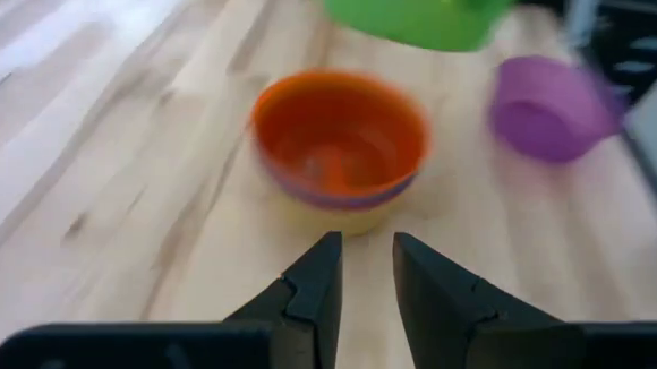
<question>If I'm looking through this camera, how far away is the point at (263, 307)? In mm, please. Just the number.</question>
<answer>64</answer>
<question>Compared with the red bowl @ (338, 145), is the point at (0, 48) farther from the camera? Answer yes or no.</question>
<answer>Yes</answer>
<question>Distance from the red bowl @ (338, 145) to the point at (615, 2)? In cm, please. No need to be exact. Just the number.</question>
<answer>56</answer>
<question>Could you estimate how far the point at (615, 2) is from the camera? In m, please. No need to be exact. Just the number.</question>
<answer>0.55</answer>
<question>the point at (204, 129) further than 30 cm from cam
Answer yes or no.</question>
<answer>Yes</answer>
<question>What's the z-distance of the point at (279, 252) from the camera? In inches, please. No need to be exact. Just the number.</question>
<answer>12</answer>
